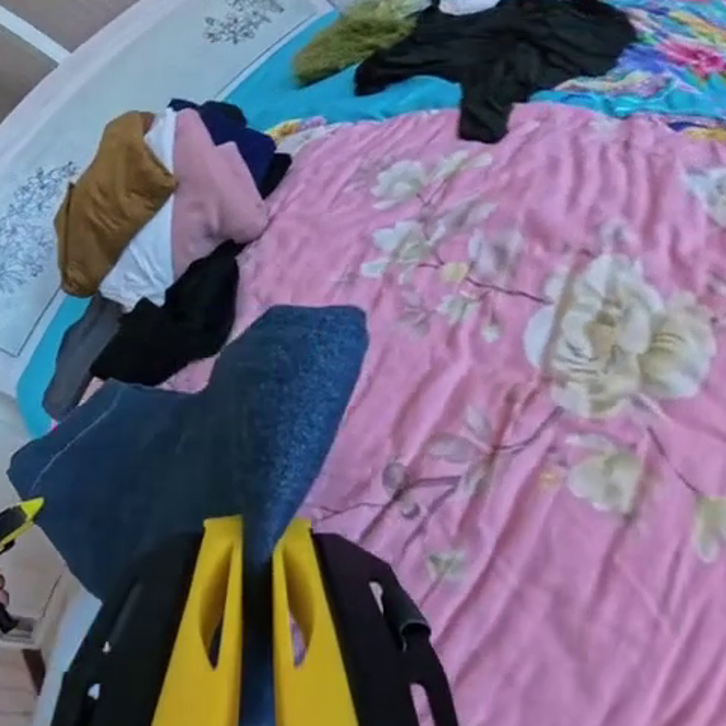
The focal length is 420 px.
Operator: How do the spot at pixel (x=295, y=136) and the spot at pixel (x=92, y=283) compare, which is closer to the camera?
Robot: Looks like the spot at pixel (x=92, y=283).
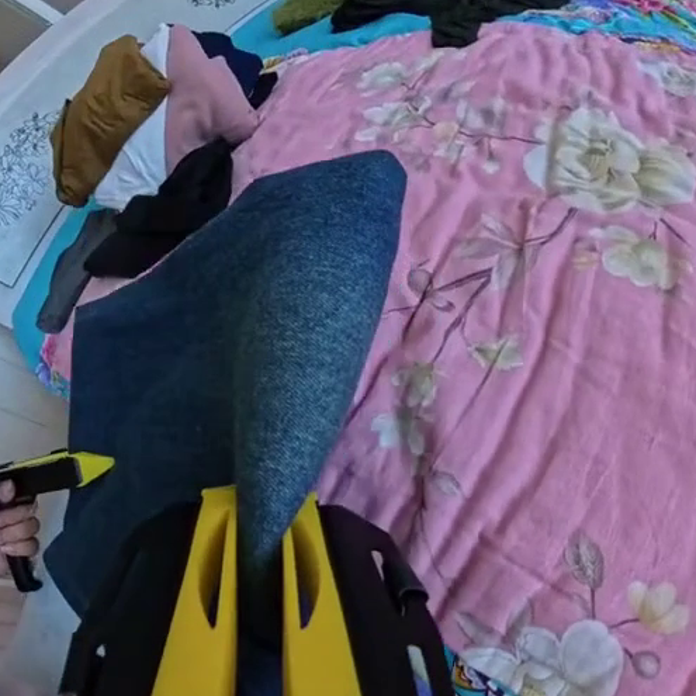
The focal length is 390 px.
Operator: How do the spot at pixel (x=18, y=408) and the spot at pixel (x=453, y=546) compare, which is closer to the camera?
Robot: Looks like the spot at pixel (x=453, y=546).
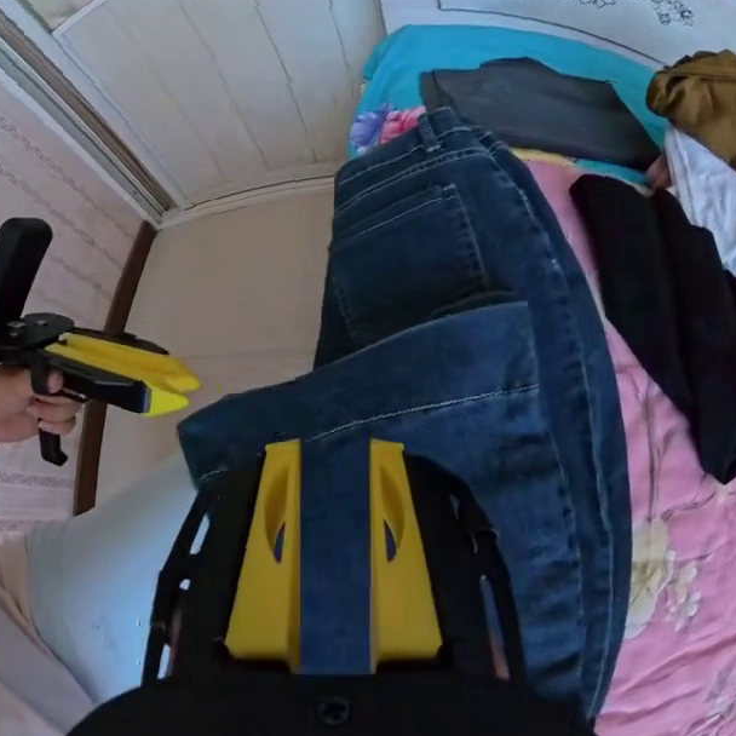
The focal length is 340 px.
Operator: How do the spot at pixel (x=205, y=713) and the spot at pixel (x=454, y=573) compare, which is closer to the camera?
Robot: Looks like the spot at pixel (x=205, y=713).
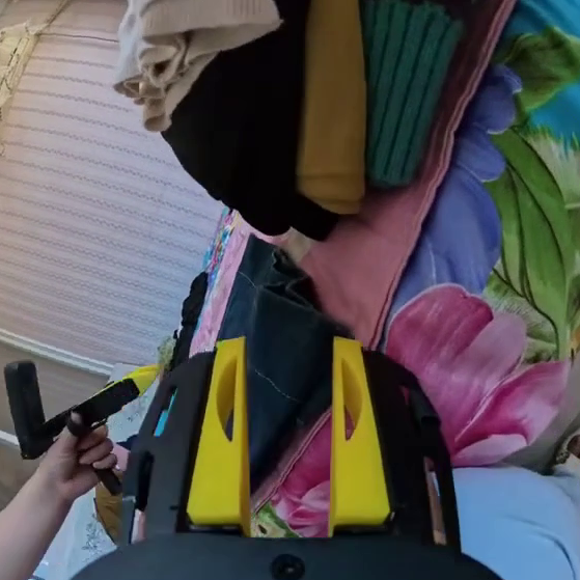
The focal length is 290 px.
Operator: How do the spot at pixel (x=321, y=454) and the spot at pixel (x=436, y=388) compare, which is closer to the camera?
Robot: Looks like the spot at pixel (x=436, y=388).
